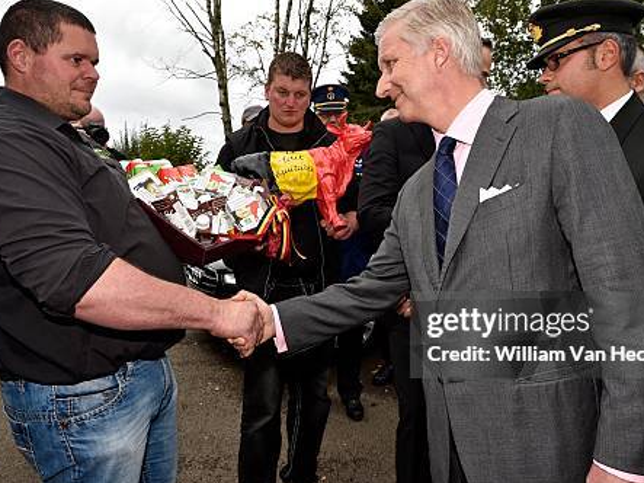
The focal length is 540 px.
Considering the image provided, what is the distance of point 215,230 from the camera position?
7.54ft

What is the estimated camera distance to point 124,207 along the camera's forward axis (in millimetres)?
1870

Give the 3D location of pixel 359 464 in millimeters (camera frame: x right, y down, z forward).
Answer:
(268, 1579, 3859)

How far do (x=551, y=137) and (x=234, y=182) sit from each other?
146 centimetres

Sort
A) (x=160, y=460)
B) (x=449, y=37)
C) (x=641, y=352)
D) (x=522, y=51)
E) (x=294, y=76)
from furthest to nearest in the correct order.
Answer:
(x=522, y=51) > (x=294, y=76) > (x=160, y=460) > (x=449, y=37) > (x=641, y=352)

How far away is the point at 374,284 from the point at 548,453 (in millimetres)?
901

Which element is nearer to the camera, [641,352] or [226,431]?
[641,352]

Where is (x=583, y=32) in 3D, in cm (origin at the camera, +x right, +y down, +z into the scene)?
(116, -92, 238)

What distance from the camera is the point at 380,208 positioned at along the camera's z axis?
3142mm

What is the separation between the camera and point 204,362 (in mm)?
6060

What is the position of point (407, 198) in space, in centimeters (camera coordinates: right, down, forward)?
(32, -16, 203)

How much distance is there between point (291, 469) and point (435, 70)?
101 inches

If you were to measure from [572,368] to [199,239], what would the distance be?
146 cm

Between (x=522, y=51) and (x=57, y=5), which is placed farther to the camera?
(x=522, y=51)

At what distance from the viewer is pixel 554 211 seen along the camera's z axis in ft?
5.20

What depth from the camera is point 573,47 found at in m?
2.40

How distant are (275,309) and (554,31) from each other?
5.89 feet

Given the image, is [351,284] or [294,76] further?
[294,76]

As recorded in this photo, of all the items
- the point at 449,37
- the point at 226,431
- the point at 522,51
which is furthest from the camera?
the point at 522,51

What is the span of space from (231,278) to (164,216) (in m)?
3.46

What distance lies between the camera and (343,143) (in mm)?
3362

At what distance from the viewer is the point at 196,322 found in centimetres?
177

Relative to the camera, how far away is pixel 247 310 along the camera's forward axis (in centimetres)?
206
